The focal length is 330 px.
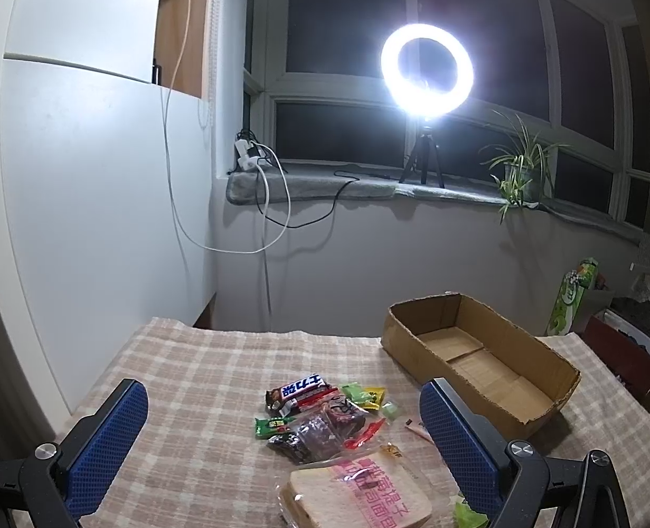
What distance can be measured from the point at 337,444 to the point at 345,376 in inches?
5.48

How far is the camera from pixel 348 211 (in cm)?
81.3

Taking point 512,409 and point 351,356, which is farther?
point 351,356

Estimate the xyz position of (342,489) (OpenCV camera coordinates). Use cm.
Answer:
(1.8, 15.8, 19.0)

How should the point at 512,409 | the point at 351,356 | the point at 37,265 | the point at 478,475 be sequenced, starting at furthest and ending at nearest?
1. the point at 351,356
2. the point at 512,409
3. the point at 37,265
4. the point at 478,475

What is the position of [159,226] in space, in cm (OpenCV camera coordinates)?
(-28.5, -7.0, 51.1)

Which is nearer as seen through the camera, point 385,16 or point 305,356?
point 305,356

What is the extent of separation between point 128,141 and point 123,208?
0.100m

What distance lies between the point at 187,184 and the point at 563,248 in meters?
1.092

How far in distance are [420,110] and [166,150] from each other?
2.128ft

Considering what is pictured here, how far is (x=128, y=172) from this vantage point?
1.288 ft

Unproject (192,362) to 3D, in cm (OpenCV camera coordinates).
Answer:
(-17.1, 12.8, 38.4)

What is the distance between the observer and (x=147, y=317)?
473mm

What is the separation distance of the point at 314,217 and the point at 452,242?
1.247ft

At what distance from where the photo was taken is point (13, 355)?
7.23 inches

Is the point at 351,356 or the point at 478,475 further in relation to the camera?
the point at 351,356

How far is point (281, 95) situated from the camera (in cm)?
137.1

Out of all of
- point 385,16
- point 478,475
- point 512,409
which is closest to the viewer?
point 478,475

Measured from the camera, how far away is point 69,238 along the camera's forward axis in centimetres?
27.9

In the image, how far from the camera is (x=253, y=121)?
4.472ft

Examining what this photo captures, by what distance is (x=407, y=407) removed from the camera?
34.3 cm

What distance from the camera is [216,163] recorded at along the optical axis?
0.766 metres

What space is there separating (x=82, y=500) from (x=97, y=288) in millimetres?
369
